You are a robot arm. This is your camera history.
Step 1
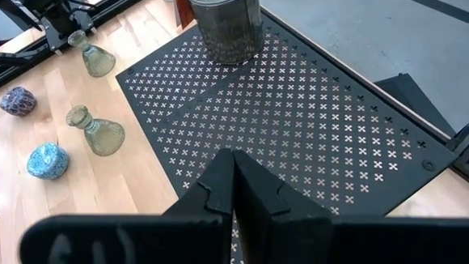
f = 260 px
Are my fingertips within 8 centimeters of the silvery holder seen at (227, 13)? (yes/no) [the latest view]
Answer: No.
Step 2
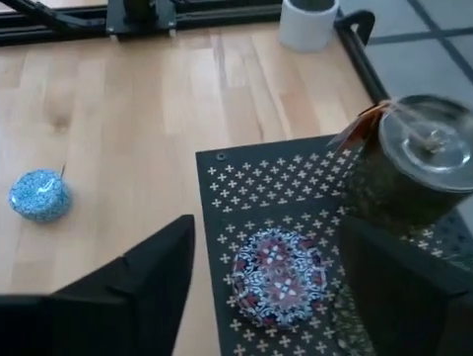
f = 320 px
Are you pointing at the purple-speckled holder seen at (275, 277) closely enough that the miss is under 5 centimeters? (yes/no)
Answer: No.
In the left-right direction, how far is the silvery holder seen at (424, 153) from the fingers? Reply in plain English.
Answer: The sideways correction needed to align the end effector with the silvery holder seen at (424, 153) is 10.6 centimeters to the right.
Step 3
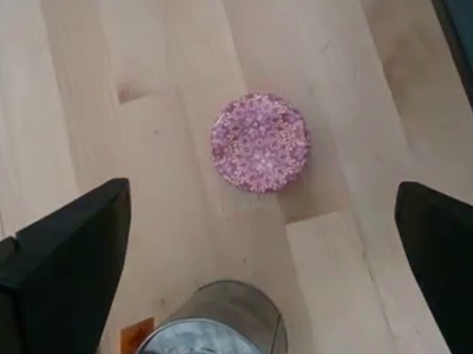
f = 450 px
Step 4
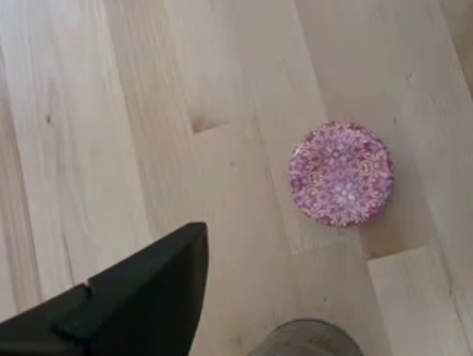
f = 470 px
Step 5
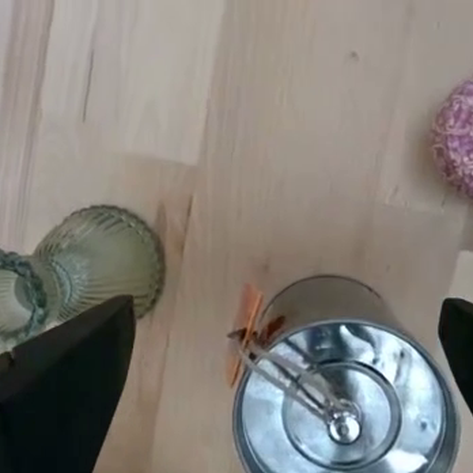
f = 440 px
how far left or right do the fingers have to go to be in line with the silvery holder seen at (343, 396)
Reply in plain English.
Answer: The lateral offset of the silvery holder seen at (343, 396) from the gripper fingertips is 2.1 centimeters to the right.
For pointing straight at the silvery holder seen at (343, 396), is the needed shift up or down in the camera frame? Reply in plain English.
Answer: To face the silvery holder seen at (343, 396) head-on, the arm should shift in its camera frame down.
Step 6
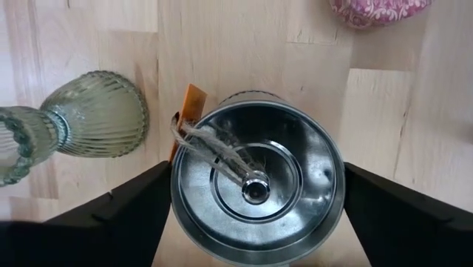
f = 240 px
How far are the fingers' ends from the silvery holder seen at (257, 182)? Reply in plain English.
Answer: The silvery holder seen at (257, 182) is located 1.2 centimeters from the end effector's fingertips.
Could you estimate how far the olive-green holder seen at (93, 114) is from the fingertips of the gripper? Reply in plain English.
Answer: Measured from the fingertips, the olive-green holder seen at (93, 114) is 11.3 centimeters away.
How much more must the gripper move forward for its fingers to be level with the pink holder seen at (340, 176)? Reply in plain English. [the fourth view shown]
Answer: Projected onto the approach axis, the distance from the fingertips to the pink holder seen at (340, 176) comes to 15.8 centimeters.
